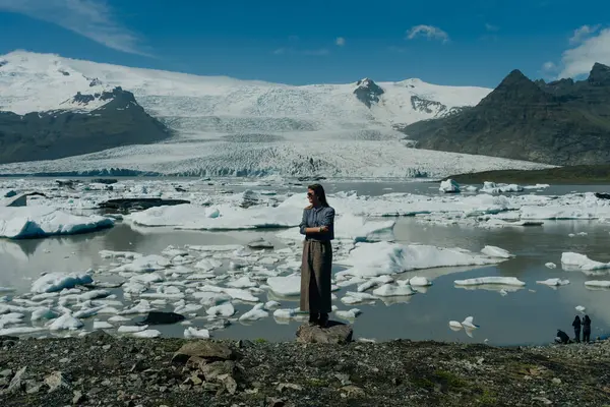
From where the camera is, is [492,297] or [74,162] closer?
[492,297]

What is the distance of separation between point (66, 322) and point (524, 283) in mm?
8787

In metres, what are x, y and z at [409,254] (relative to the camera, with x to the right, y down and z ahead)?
(2.59, 1.28, 13.31)

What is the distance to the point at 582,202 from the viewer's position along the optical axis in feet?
103

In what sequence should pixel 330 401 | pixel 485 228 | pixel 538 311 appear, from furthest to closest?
pixel 485 228 → pixel 538 311 → pixel 330 401

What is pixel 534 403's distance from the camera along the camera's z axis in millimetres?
3924

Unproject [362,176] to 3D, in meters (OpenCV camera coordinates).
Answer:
(6.58, -3.09, 61.28)

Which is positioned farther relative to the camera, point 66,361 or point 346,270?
point 346,270

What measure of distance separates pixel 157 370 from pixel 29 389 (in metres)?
0.89

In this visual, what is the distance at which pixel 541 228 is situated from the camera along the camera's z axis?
72.8 ft

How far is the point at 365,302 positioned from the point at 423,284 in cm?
191

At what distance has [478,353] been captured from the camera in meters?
5.23

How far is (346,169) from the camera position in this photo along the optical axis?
62.6 meters

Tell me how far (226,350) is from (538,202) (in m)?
31.7

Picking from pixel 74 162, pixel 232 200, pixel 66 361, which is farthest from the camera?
pixel 74 162

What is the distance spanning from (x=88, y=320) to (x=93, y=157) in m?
64.0

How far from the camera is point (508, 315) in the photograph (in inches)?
348

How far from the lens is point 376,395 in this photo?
3.91 metres

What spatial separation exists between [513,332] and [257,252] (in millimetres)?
8738

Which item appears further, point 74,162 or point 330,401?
point 74,162

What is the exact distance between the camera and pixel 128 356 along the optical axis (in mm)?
4648

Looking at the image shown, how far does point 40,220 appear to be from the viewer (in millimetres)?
20297

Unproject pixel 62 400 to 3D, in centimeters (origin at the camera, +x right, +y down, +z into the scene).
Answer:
(-163, 132, 360)
